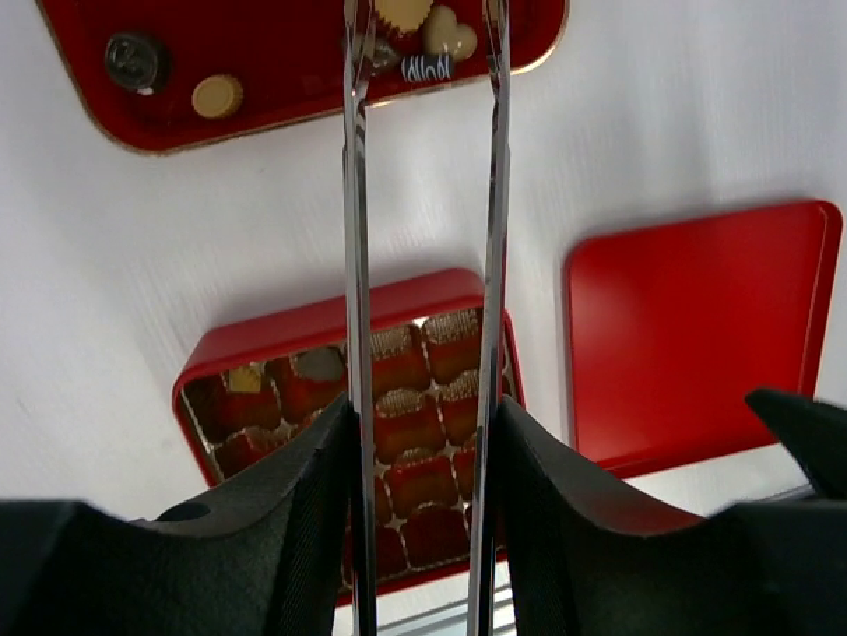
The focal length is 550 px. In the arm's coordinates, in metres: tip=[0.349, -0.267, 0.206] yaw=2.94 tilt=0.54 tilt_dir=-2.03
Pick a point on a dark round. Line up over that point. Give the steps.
Dark round: pixel (137, 62)
Where the gripper would land: (377, 257)
Offset right in the picture ≈ -0.110 m
Offset up in the picture ≈ 0.100 m
Picture right, in the arm's axes = (cos(yaw), sin(yaw)) = (cos(2.94), sin(2.94)) = (-0.980, 0.200)
Picture up, in the arm's axes = (-sin(yaw), cos(yaw)) = (-0.200, -0.980)
Move = offset right · picture right + offset up · picture up = -0.110 · (-0.980, 0.200) + 0.100 · (-0.200, -0.980) = (0.088, -0.120) m
Goal = tip + move = (0.349, -0.267) + (0.088, -0.120) = (0.437, -0.387) m
Length of the move = √(0.088² + (-0.120)²) = 0.149 m
Lined up to begin with (within 0.02 m)? 0.149 ≥ 0.02, so no
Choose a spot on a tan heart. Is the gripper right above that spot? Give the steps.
Tan heart: pixel (445, 35)
Where the gripper would land: (377, 257)
Offset right in the picture ≈ 0.035 m
Offset up in the picture ≈ 0.115 m
Picture right, in the arm's axes = (cos(yaw), sin(yaw)) = (cos(2.94), sin(2.94)) = (-0.980, 0.200)
Picture up, in the arm's axes = (-sin(yaw), cos(yaw)) = (-0.200, -0.980)
Move = offset right · picture right + offset up · picture up = 0.035 · (-0.980, 0.200) + 0.115 · (-0.200, -0.980) = (-0.057, -0.106) m
Goal = tip + move = (0.349, -0.267) + (-0.057, -0.106) = (0.292, -0.373) m
Length of the move = √((-0.057)² + (-0.106)²) = 0.120 m
Lined up (within 0.02 m)? 0.120 ≥ 0.02, so no
